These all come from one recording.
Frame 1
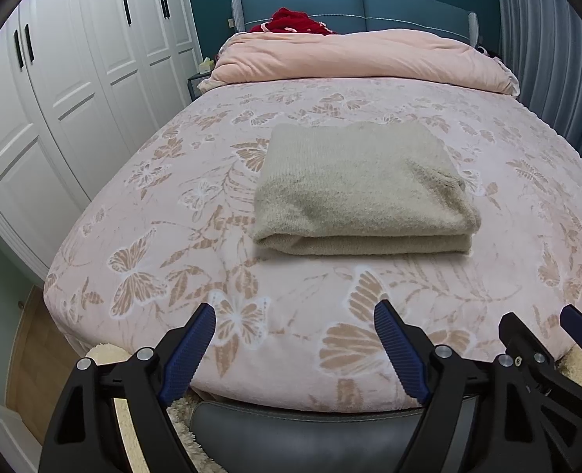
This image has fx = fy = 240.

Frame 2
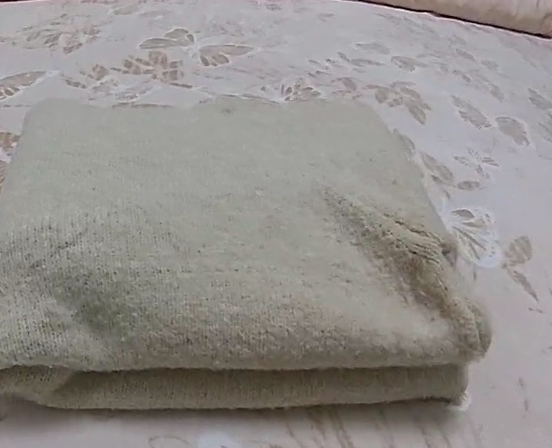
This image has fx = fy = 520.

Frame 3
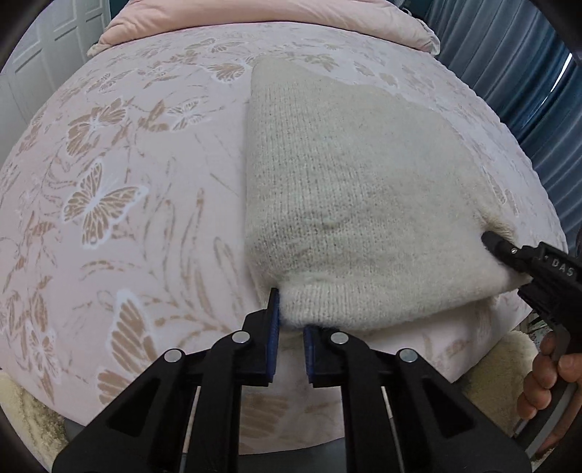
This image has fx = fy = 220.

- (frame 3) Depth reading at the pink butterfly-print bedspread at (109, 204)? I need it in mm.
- 160 millimeters
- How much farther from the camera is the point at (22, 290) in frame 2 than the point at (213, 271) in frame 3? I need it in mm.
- 56 millimeters
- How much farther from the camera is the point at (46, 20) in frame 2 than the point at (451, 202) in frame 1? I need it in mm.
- 525 millimeters
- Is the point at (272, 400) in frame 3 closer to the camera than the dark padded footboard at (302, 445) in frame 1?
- yes
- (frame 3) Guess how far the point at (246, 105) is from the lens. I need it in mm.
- 245 millimeters
